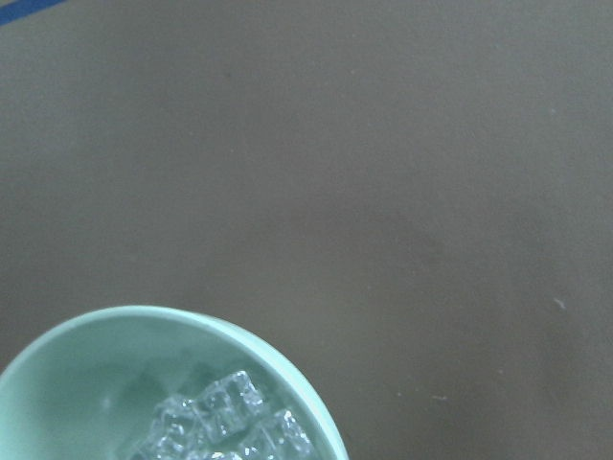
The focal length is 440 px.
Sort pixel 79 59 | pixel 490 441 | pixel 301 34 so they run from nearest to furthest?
pixel 490 441 < pixel 301 34 < pixel 79 59

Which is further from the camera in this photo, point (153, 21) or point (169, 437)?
point (153, 21)

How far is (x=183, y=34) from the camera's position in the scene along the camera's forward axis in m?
0.203

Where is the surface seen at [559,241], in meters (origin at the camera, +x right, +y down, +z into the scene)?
(0.094, 0.005, 0.165)

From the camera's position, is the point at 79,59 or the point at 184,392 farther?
the point at 79,59

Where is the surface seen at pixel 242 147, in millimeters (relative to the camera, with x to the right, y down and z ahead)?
(-28, -36, 194)

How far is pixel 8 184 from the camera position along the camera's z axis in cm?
21.9

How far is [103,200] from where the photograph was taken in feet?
0.680

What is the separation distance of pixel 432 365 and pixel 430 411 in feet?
0.058

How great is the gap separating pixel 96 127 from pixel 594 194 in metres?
0.214

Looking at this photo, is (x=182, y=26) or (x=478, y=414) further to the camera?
(x=182, y=26)

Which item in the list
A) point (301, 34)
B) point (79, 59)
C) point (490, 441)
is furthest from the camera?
point (79, 59)

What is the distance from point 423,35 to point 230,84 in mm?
84

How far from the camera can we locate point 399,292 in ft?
0.578

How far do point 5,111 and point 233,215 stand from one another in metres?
0.134

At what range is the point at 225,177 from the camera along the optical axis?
0.639 feet

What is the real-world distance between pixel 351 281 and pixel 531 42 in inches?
4.57

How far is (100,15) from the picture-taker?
0.699 feet

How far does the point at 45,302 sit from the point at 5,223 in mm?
45

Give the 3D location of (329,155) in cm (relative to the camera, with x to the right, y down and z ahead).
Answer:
(0.9, -3.0, 18.5)

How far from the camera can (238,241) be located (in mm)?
192

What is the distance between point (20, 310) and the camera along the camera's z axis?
0.702 feet

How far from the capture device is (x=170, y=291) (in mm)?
198
